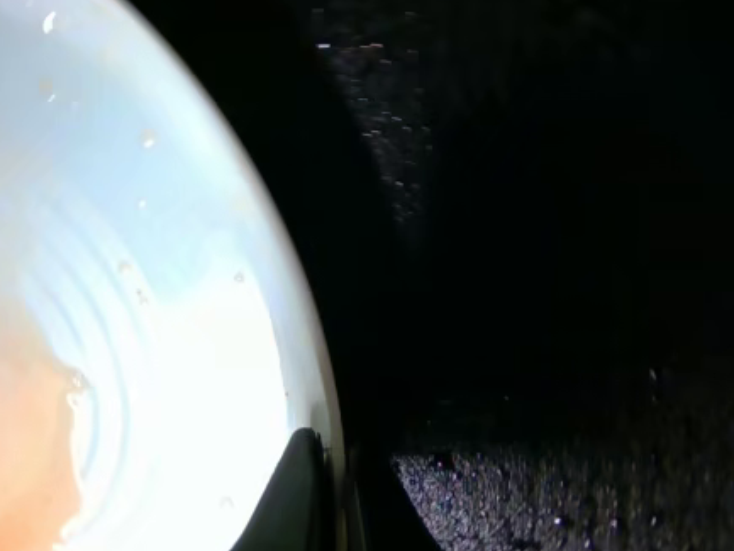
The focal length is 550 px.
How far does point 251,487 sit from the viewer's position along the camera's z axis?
10.5 cm

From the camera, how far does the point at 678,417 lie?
0.090 m

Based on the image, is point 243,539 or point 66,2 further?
point 66,2

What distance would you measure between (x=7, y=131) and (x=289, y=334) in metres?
0.066

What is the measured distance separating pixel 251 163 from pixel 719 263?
2.85 inches

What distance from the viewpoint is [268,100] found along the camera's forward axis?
0.287ft

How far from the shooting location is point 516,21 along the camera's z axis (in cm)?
8.1

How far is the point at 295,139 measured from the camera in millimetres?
88

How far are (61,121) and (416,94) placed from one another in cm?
6.4

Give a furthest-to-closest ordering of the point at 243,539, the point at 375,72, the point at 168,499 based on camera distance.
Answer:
1. the point at 168,499
2. the point at 375,72
3. the point at 243,539

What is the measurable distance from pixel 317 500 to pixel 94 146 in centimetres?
7.2

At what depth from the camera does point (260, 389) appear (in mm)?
99

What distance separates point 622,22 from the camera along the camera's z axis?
7.9cm

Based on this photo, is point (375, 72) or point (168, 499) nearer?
point (375, 72)

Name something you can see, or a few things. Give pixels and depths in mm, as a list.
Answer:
- plate [121,221]: 97 mm

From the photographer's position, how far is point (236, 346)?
0.098 m

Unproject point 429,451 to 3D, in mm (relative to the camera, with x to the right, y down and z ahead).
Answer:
(11, 31, 98)

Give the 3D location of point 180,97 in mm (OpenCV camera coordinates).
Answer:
(-31, -30, 89)
